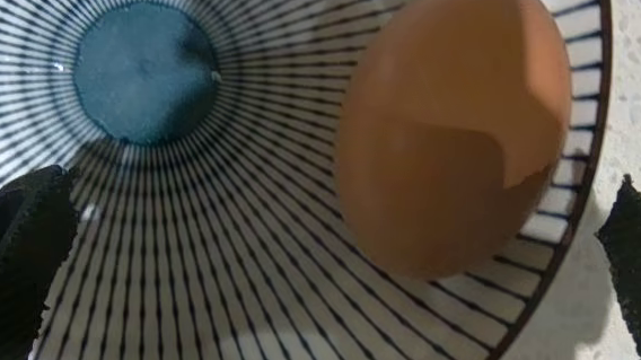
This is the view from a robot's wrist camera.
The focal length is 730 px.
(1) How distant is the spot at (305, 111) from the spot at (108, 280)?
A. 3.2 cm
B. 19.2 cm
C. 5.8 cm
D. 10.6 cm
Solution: C
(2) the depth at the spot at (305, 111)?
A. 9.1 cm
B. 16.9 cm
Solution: B
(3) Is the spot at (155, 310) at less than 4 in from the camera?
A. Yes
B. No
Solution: B
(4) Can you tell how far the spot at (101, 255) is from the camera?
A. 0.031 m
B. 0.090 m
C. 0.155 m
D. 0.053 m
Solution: C
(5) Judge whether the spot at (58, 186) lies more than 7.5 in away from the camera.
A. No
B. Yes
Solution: A
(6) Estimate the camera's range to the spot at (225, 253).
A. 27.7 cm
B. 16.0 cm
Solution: B
